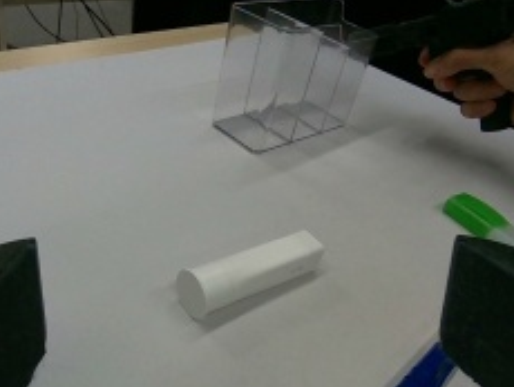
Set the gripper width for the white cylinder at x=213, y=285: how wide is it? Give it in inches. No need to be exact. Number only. 1
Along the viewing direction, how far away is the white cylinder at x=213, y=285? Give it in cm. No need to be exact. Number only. 24
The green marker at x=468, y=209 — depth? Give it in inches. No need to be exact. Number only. 14
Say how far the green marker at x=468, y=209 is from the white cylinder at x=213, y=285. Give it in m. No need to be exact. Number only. 0.22
